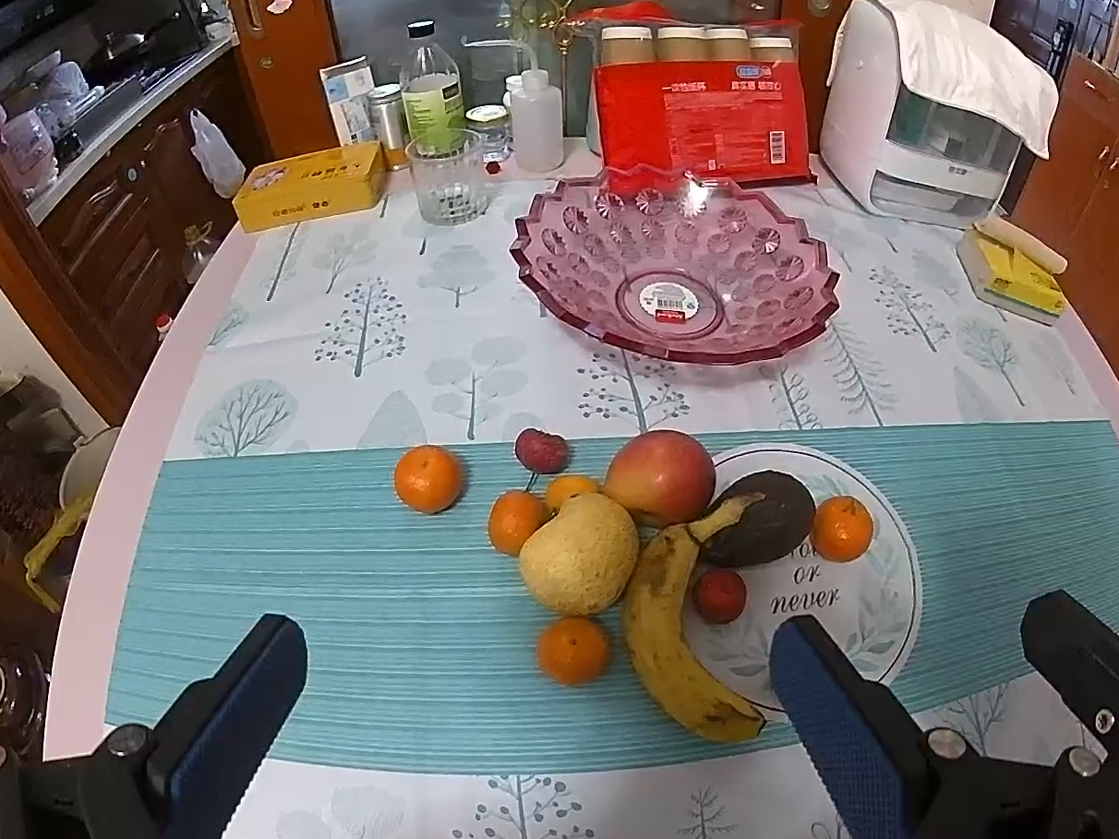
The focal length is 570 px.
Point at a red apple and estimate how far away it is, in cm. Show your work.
Pixel: (662, 474)
Endpoints: (623, 446), (706, 508)
Span in the image = √((706 − 623)² + (508 − 446)²) = 104 px
True span ≈ 6.4 cm
Depth = focal length × true span / span in the image = 570 × 6.4 / 104 = 35.1 cm
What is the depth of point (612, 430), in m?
0.419
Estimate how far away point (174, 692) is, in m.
0.315
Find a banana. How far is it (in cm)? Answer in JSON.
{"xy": [667, 666], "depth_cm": 29.4}
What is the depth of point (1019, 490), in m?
0.367
